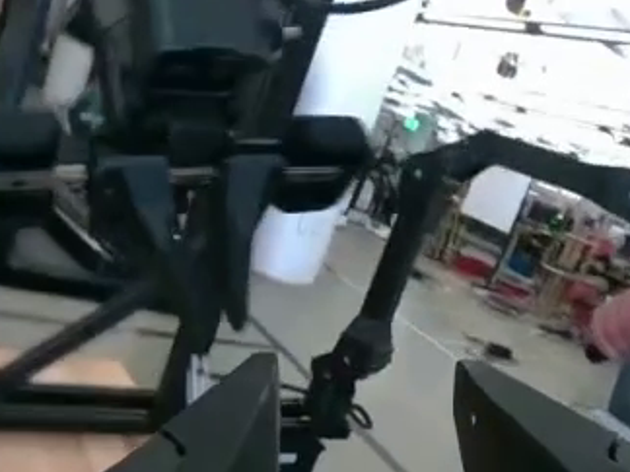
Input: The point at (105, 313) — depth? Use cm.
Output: 63.9 centimeters.
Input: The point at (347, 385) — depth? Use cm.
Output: 84.2 centimeters.
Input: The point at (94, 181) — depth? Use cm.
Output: 25.7 centimeters.
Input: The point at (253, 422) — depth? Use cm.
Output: 7.7 centimeters.
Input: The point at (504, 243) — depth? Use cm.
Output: 539.3 centimeters.
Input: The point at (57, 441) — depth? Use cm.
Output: 64.1 centimeters.
